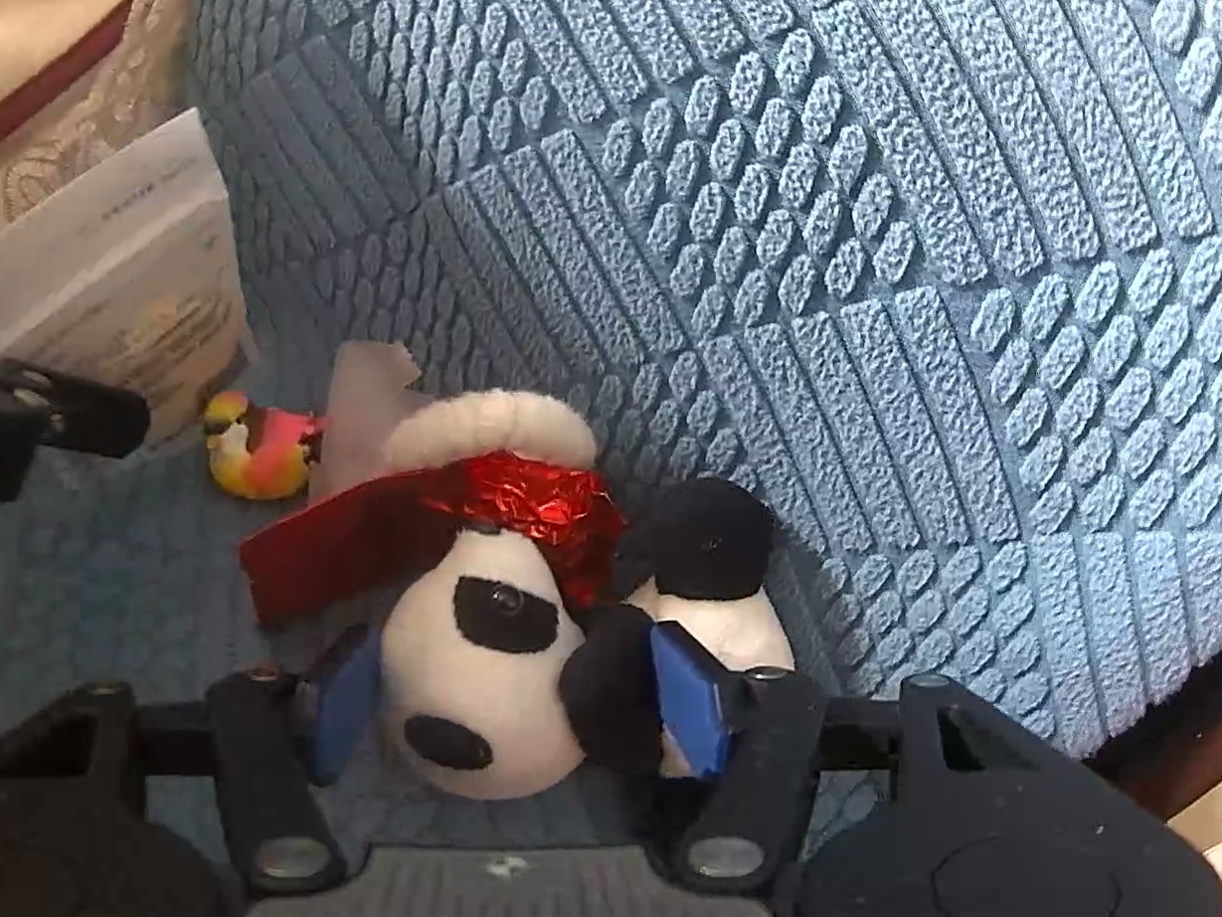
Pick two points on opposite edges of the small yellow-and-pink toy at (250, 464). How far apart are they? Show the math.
Physical size ~ 3.0 cm
Opposite edges: (240, 499), (268, 407)
Apparent size = sqrt((268 - 240)**2 + (499 - 407)**2) = 96 px
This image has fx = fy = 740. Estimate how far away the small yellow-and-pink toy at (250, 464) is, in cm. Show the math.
Distance from the camera = focal length * physical size / apparent size = 740 * 3.0 / 96 = 23.1 cm
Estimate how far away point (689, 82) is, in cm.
14.2
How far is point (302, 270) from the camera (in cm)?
23.9
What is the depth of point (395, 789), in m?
0.171
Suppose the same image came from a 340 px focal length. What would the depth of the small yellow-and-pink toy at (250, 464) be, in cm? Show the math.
Distance from the camera = focal length * physical size / apparent size = 340 * 3.0 / 96 = 10.6 cm
